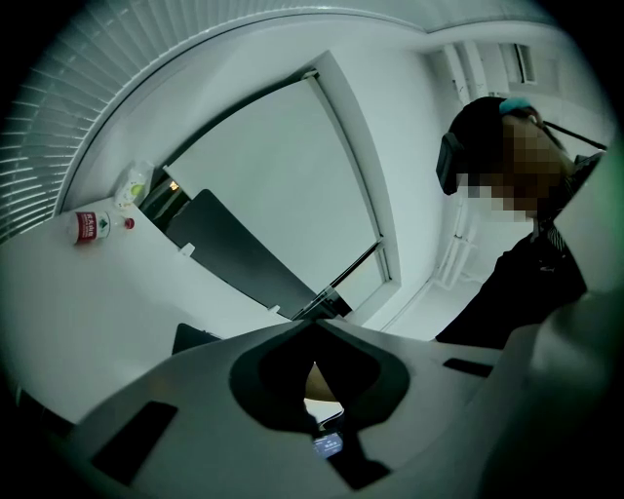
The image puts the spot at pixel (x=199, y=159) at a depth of 470 mm.
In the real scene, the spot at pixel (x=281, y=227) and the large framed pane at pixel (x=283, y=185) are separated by 222 mm, point to point.
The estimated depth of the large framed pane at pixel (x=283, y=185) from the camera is 693 mm.
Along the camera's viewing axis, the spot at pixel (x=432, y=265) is 2163 mm out.
